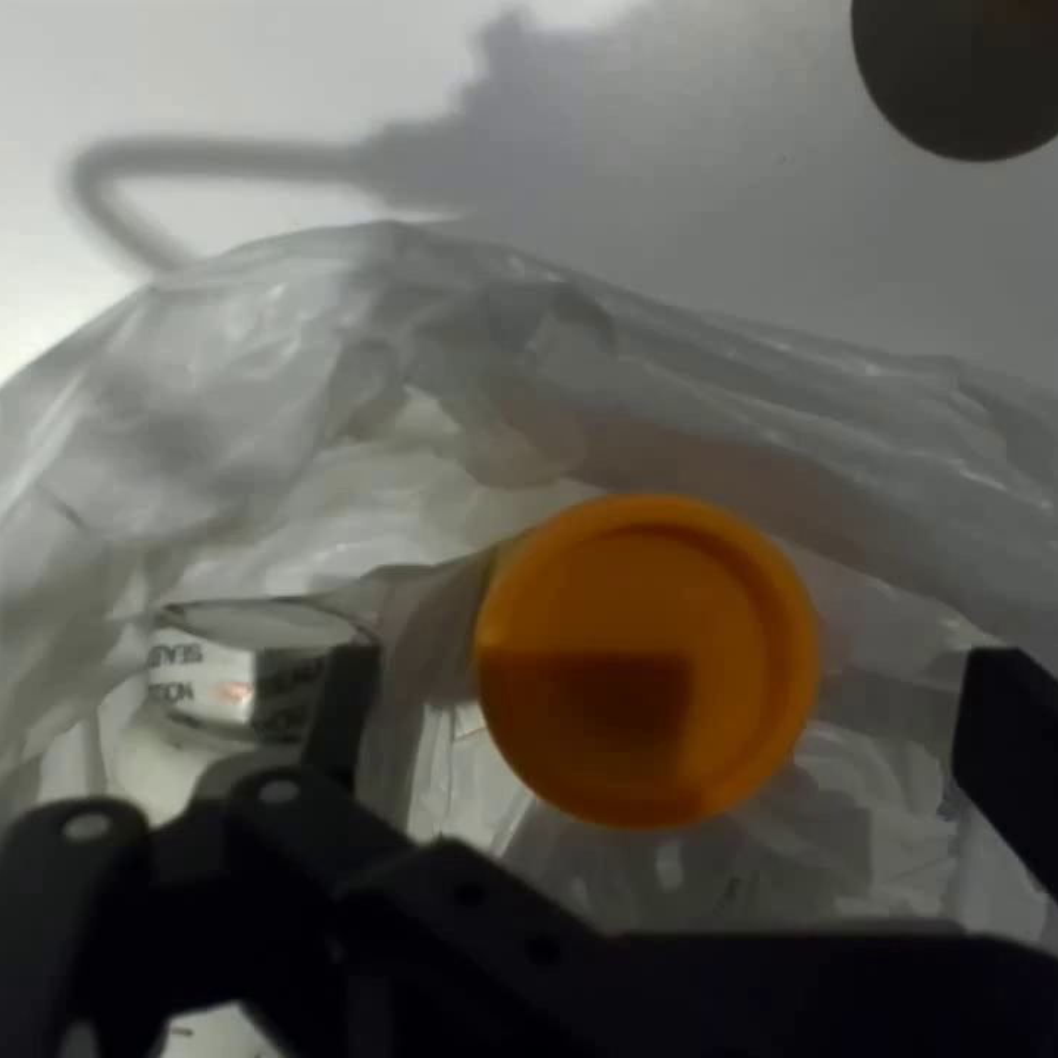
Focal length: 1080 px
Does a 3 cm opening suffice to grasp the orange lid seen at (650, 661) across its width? No.
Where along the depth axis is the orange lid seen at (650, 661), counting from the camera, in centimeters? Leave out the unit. 16.0
